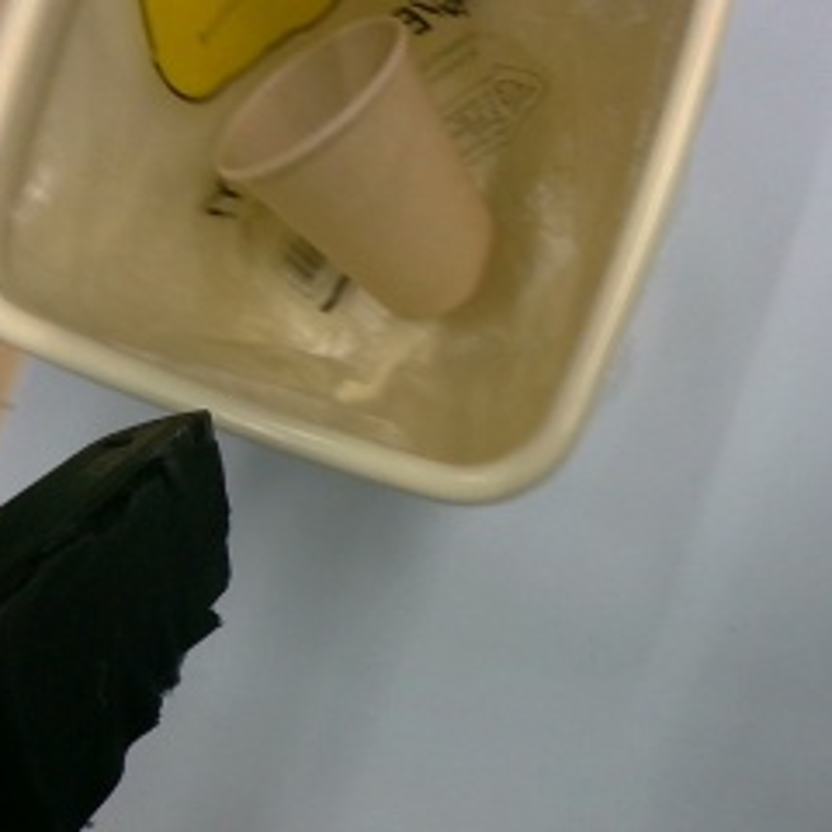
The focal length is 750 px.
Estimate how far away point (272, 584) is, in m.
0.32
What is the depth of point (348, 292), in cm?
30.7
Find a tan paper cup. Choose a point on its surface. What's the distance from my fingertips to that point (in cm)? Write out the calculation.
Where the fingertips would meet: pixel (591, 459), depth ≈ 11.2 cm
Tan paper cup: pixel (362, 164), depth ≈ 22.5 cm
Ahead = object depth − fingertip depth = 22.5 − 11.2 = 11.3 cm
Right of the fingertips ≈ -5.8 cm
Down from the fingertips ≈ -8.2 cm
Total distance = √(ahead² + right² + down²) = √(11.3² + (-5.8)² + (-8.2)²) = 15.1 cm
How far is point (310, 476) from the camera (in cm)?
31.6
